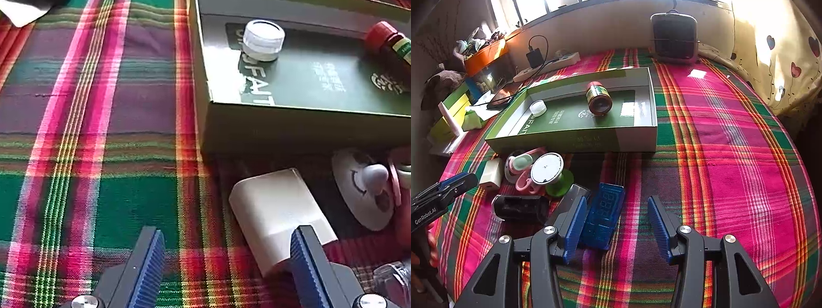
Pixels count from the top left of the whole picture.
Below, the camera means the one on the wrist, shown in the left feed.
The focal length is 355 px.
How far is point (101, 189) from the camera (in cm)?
15.9
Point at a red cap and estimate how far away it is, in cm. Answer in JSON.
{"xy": [380, 34], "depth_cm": 25.6}
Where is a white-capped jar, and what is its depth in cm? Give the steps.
Position in the image: (263, 39)
Opposite edges: (240, 41), (283, 41)
Apparent span = 283 − 240 = 43 px
Physical span ≈ 3.0 cm
Depth = focal length × physical span ÷ apparent span = 355 × 3.0 ÷ 43 = 24.8 cm
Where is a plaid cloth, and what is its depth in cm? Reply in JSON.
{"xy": [53, 156], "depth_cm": 16.6}
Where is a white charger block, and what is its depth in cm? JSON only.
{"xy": [278, 213], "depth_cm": 14.2}
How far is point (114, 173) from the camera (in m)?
0.166
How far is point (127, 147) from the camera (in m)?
0.177
